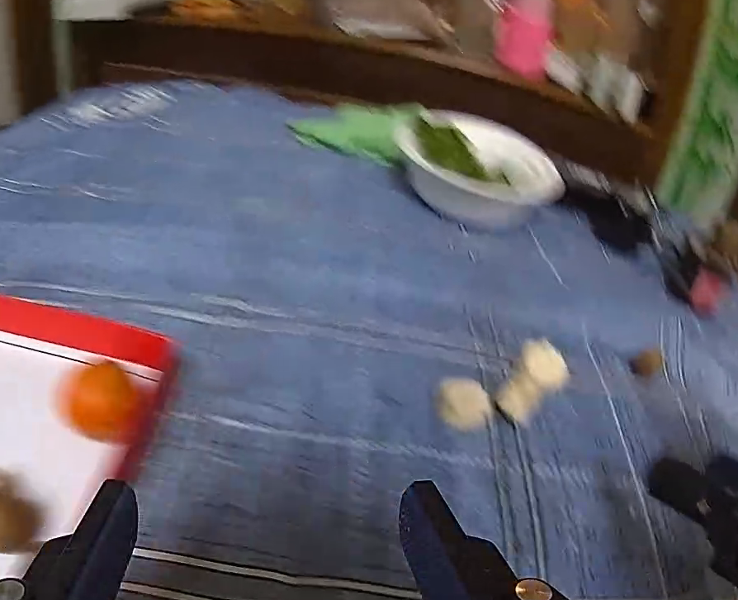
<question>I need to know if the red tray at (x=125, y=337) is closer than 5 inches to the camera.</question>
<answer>no</answer>
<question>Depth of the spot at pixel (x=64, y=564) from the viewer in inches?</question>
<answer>2.6</answer>
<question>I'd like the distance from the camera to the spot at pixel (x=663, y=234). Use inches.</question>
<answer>19.4</answer>
